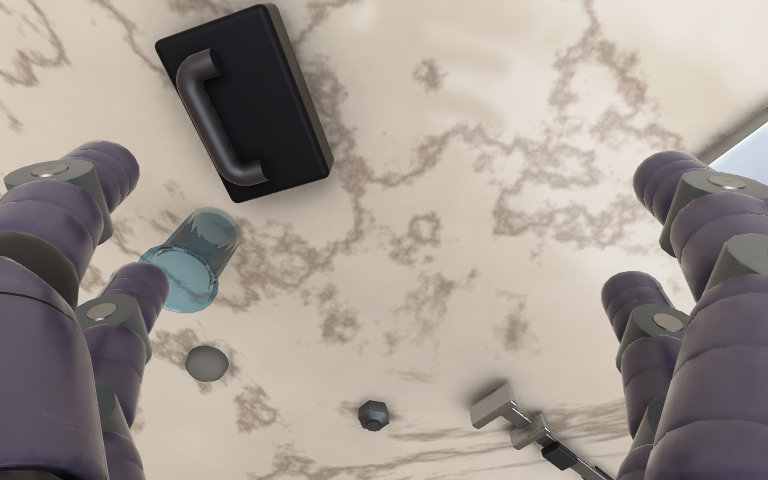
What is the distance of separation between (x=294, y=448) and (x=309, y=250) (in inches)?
8.08

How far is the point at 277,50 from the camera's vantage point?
21.6 centimetres

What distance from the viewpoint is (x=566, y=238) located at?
294 mm

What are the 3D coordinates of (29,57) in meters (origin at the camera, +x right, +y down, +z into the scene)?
(-0.193, -0.100, 0.245)

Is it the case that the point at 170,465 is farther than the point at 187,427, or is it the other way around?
the point at 170,465

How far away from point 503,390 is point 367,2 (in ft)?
0.93

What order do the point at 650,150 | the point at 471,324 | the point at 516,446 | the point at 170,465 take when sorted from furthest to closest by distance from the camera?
the point at 170,465 → the point at 516,446 → the point at 471,324 → the point at 650,150

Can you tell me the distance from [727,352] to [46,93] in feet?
1.05

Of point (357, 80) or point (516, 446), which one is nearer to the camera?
point (357, 80)

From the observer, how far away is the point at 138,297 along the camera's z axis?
146mm

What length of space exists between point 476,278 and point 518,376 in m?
0.10

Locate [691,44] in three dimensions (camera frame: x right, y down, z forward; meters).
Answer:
(0.162, -0.103, 0.237)

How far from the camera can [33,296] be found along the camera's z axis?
2.69 inches

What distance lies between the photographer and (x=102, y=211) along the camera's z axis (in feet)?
0.39

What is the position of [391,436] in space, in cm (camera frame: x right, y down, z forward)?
(0.6, 17.0, 38.9)

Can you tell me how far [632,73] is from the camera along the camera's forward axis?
0.802ft

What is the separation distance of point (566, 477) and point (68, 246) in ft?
1.48

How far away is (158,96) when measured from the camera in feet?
0.83

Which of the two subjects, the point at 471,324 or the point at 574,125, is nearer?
the point at 574,125

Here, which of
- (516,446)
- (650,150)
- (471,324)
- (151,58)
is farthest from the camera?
(516,446)

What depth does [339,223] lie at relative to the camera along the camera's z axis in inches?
11.46

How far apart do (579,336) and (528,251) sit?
8.7cm

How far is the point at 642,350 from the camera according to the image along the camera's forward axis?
4.95 inches
